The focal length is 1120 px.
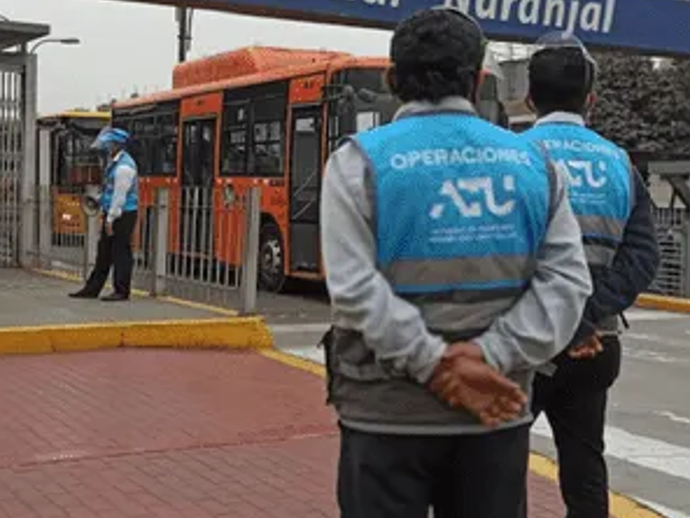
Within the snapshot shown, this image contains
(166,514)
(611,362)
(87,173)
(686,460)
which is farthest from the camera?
(87,173)

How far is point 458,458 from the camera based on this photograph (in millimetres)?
2645

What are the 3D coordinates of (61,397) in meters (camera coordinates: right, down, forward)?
(-1.85, 0.91, 7.25)

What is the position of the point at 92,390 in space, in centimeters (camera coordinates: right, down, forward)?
(-171, 89, 753)

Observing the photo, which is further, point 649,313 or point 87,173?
point 87,173

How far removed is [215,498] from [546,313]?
3.00 metres

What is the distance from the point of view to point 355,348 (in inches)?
104

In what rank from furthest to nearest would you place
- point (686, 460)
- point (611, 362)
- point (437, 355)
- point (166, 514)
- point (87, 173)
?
point (87, 173)
point (686, 460)
point (166, 514)
point (611, 362)
point (437, 355)

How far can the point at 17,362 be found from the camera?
838cm

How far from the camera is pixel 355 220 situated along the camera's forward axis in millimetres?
2587

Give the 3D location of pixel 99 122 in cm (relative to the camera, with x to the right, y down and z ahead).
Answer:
(-530, -294, 2383)

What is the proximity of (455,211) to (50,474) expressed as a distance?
3.57 meters

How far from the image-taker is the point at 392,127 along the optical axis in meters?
2.69

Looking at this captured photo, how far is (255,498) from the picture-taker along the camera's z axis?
5344 mm

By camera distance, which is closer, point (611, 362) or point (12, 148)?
point (611, 362)

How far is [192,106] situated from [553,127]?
45.4 feet

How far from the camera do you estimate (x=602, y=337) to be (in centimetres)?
377

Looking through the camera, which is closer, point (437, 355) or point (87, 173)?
point (437, 355)

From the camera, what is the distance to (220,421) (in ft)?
22.7

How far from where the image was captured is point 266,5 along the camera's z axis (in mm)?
13987

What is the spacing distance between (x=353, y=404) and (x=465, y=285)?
0.38m

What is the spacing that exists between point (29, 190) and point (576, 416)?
11318mm

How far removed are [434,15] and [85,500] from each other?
323 cm
